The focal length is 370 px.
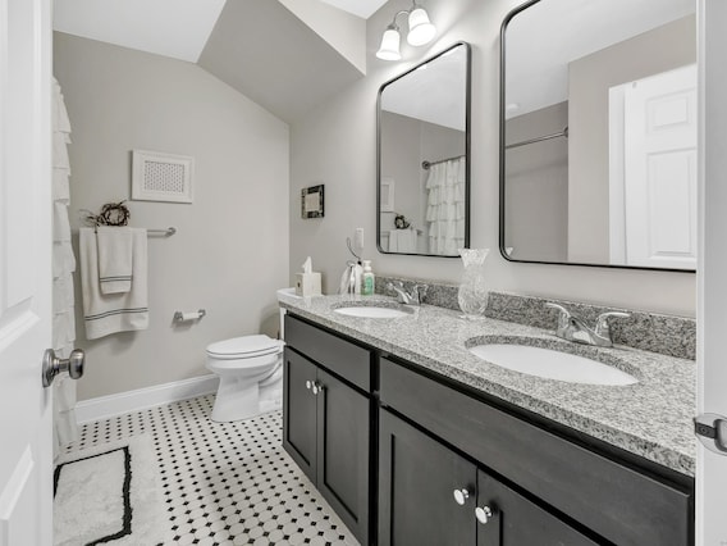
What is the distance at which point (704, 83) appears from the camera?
0.37 meters

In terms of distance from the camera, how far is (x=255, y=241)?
294 centimetres

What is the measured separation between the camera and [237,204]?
2.83 meters

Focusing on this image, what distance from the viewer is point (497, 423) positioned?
773 mm

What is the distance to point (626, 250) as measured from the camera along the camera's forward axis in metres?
1.10

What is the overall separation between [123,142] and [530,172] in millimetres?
2465

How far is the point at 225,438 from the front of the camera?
213cm

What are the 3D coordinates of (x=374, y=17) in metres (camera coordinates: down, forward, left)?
(-1.47, 2.10, -0.06)

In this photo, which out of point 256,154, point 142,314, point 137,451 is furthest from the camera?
point 256,154

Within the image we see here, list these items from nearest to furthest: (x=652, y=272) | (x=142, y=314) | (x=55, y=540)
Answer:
(x=652, y=272), (x=55, y=540), (x=142, y=314)

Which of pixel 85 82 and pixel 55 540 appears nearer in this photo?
pixel 55 540

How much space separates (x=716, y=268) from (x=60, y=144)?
95.6 inches

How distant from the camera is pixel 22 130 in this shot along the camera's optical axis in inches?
21.0

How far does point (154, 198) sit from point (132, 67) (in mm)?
853

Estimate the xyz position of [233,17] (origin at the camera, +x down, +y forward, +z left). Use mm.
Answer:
(-1485, 2113, 757)

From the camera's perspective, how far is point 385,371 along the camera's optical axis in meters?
1.10

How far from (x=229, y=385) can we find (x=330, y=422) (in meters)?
1.24

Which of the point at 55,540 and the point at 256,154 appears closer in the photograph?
the point at 55,540

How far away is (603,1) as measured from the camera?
114cm

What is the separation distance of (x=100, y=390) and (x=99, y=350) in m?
0.26

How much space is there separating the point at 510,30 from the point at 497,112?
29cm

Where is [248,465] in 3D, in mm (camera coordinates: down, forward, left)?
(989, 1867, 589)

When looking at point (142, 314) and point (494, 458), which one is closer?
point (494, 458)
